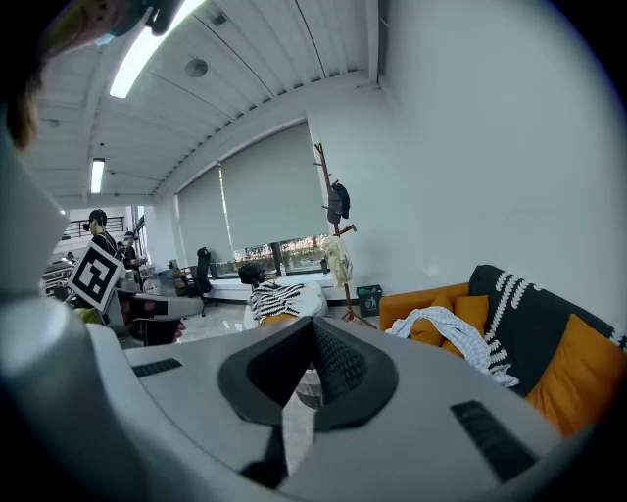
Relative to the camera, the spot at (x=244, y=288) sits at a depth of 2.19 m.
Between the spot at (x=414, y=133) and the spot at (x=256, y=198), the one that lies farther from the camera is the spot at (x=256, y=198).
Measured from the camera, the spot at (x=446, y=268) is 1.03 m away.
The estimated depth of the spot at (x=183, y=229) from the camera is 2.75 m.
